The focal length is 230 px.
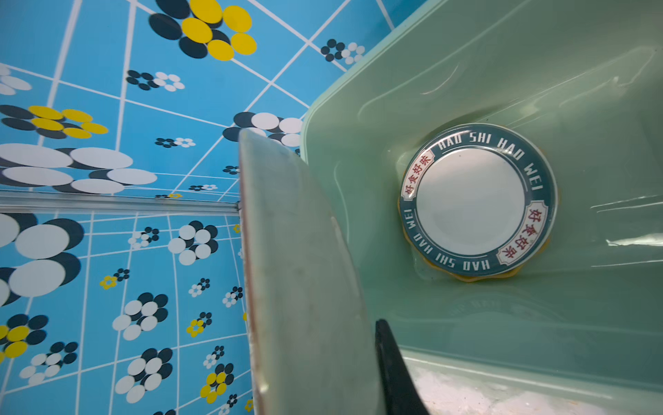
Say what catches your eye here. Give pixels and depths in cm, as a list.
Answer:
- white dark-rimmed plate [477, 201]: 28.5 cm
- yellow plate [466, 278]: 29.3 cm

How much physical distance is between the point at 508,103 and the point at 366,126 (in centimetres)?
18.3

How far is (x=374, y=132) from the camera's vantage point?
317mm

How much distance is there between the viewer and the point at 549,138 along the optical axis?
0.900ft

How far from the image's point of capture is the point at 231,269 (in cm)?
81.0

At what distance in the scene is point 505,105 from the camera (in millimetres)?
301

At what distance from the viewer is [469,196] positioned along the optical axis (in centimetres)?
29.0

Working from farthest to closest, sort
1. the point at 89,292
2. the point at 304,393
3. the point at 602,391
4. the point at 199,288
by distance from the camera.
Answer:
the point at 199,288 > the point at 89,292 > the point at 602,391 > the point at 304,393

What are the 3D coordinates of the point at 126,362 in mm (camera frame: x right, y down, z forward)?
(-551, 374, 584)

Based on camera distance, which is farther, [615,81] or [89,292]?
[89,292]

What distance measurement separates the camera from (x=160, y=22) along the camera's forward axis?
0.275 metres

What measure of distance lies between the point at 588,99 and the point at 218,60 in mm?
465

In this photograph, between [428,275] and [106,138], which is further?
[106,138]

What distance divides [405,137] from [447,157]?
0.221 feet

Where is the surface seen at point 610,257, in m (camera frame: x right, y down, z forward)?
(0.273, 0.053, 0.237)

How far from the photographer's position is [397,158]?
38.7 cm

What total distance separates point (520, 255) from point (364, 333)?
0.839 ft

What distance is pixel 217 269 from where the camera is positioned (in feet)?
2.556
